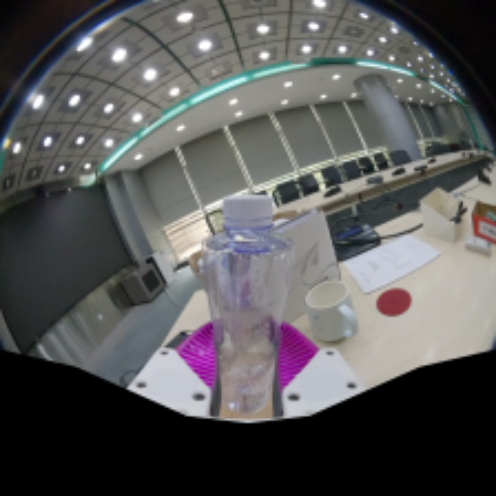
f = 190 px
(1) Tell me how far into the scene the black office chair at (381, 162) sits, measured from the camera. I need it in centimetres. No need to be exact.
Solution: Approx. 451 cm.
